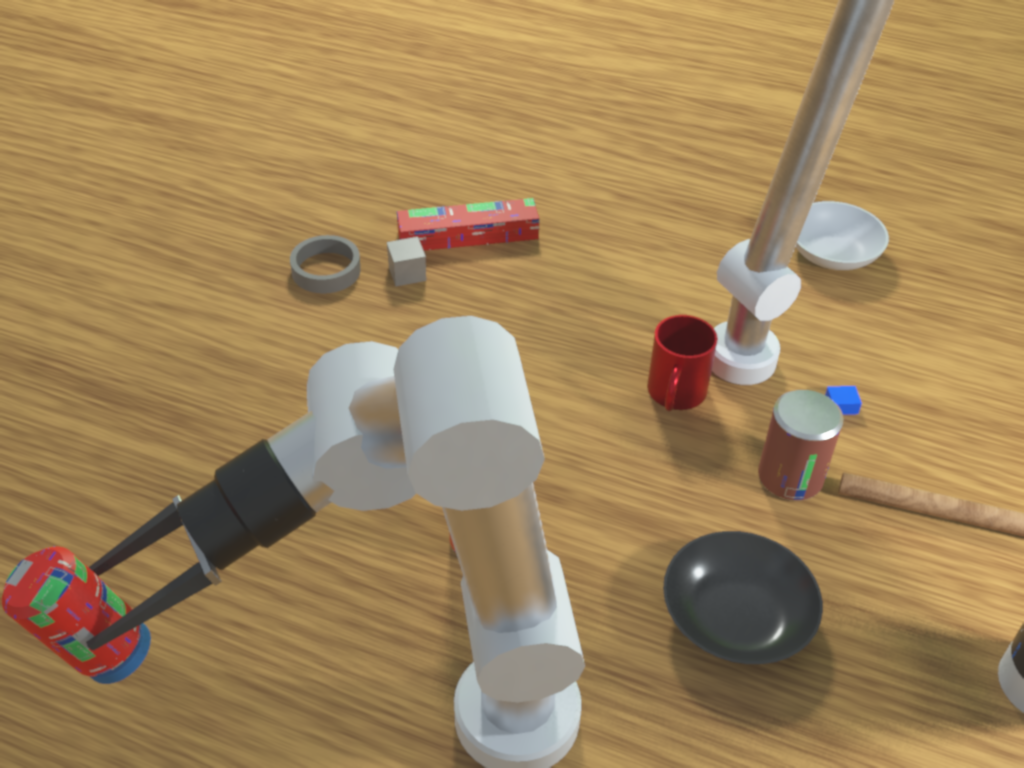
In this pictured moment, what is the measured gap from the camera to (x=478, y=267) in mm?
1594

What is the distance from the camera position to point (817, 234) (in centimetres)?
165.0

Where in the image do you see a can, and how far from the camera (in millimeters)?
(799, 444), 1253 millimeters

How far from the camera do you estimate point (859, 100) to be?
190.3 centimetres

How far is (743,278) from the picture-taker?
1.356 meters

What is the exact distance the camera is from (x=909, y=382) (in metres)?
1.457

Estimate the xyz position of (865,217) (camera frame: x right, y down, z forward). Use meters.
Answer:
(0.490, -0.231, 1.636)

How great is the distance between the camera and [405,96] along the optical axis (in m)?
1.886

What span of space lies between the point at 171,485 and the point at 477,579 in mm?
543

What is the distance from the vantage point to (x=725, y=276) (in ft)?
4.521

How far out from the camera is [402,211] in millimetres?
1617

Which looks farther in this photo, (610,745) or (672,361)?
(672,361)

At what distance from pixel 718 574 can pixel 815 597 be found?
0.103 m

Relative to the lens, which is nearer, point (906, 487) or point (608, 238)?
point (906, 487)

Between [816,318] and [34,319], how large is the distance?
1006mm

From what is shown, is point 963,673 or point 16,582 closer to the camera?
point 16,582

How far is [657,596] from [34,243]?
3.220ft

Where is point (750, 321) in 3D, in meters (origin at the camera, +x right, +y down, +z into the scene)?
(0.282, -0.074, 1.394)
